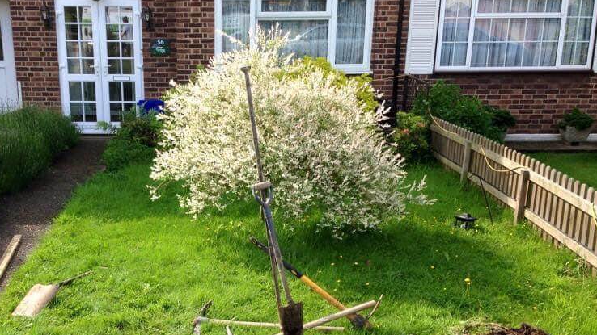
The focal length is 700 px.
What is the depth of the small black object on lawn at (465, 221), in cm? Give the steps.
Edge pixels: (454, 220), (476, 220)
Actual span ~ 23.9 cm
Span in the image = 476 - 454 = 22 px
Distance = focal length * actual span / span in the image = 700 * 23.9 / 22 = 760.5 cm
